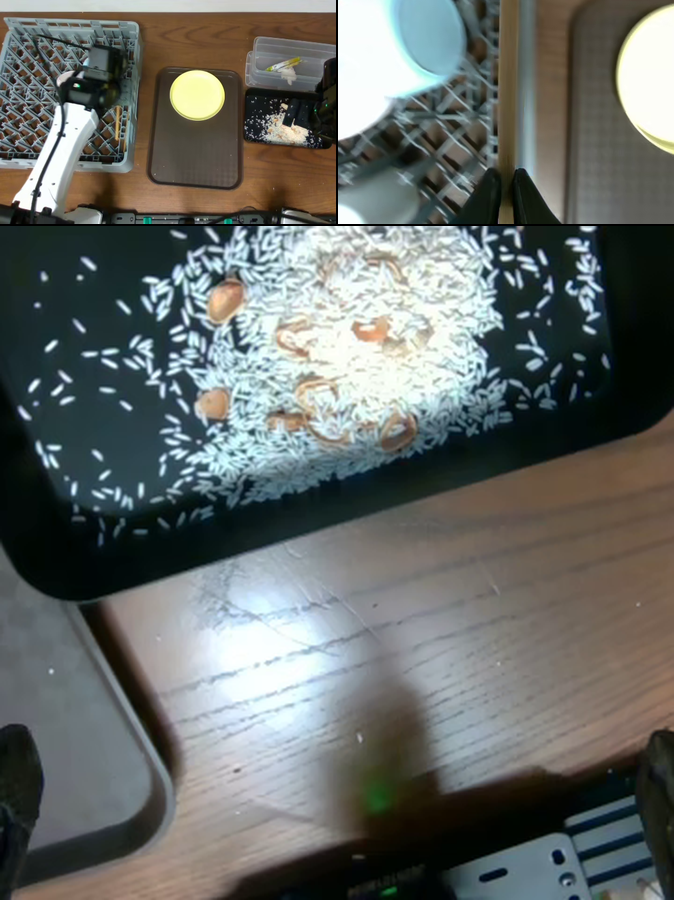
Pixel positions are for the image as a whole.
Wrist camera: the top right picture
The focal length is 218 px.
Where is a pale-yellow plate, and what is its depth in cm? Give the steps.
Location: (668, 77)
Edge pixels: (664, 6), (664, 151)
Size in the image = 151 - 6 = 145 px
Physical size: about 18.7 cm
Distance = focal length * physical size / size in the image = 218 * 18.7 / 145 = 28.1 cm
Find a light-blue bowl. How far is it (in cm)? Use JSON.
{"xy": [421, 30], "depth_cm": 17.6}
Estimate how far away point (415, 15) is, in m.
0.171
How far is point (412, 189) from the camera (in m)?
0.244
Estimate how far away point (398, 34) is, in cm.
15.8
